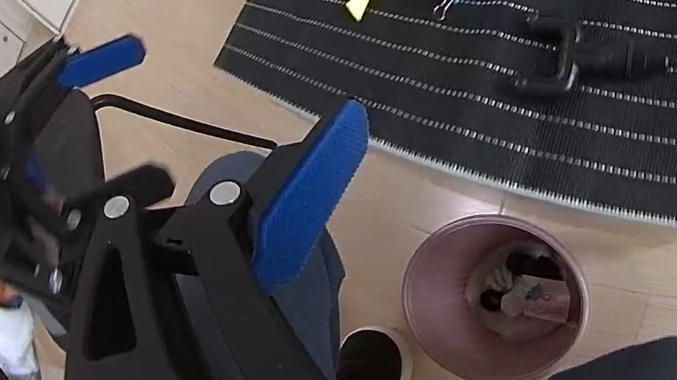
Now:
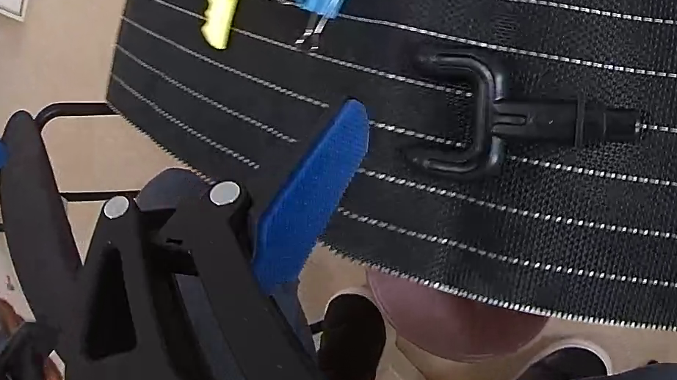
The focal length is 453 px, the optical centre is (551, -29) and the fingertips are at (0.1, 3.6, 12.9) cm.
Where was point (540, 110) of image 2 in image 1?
[603, 48]
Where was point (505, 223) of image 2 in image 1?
[574, 133]
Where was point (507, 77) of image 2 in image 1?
[583, 30]
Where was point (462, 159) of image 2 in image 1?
[550, 80]
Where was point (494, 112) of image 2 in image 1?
[574, 49]
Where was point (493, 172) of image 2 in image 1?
[569, 93]
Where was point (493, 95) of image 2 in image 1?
[574, 38]
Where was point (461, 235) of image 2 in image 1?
[539, 143]
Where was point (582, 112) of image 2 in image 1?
[631, 50]
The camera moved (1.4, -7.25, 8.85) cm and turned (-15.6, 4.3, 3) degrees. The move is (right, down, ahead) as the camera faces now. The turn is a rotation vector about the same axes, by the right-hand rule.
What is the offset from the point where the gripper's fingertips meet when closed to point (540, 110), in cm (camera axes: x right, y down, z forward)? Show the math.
In image 1: (603, 48)
Lens distortion: small
Without the rotation = (603, 48) rotated by (15.6, -4.3, -3) degrees = (569, -78)
Shift in y = -78 - 110 = -188 px
Pixels from centre = -78 - (-29) = -49 px
Depth = (focal length * move down - pixels from centre * move ahead) / shift = (453 * (-7.25) - (-49) * 8.85) / (-188) = (-3284.25 - (-433.65)) / (-188) = -2850.6 / (-188) = 15.2 cm
Right of the camera = (x - centre x) * depth / focal length = (540 - 551) * 15.2 / 453 = -0.4 cm
Down from the camera = (y - centre y) * depth / focal length = (110 - (-29)) * 15.2 / 453 = 4.7 cm
From the fingertips = (right, down, depth) - fingertips = (-0.4, 4.7, 15.2) - (0.1, 3.6, 12.9) = (-0.5, 1.1, 2.3) cm
Would the fingertips close on that exact spot? no
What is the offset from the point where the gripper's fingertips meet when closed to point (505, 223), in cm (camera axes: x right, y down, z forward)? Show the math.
In image 1: (574, 133)
Lens distortion: too large to triangulate
Estimated depth ≈ 14.9 cm
Right of the camera ≈ -1.7 cm
Down from the camera ≈ 9.4 cm
From the fingertips = (right, down, depth) - fingertips = (-1.7, 9.4, 14.9) - (0.1, 3.6, 12.9) = (-1.8, 5.8, 2.0) cm
Would the fingertips close on that exact spot? no
